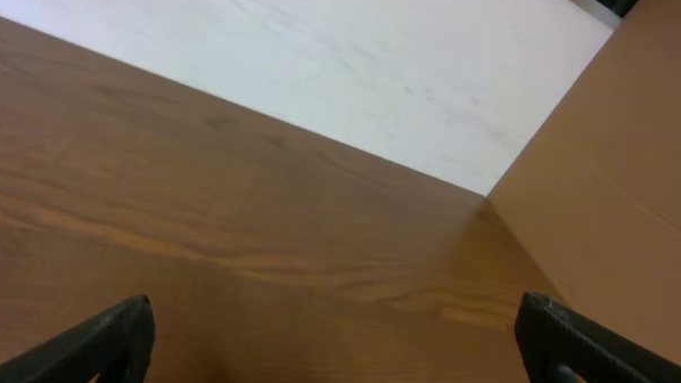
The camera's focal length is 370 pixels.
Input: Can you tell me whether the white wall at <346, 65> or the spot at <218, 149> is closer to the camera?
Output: The spot at <218, 149>.
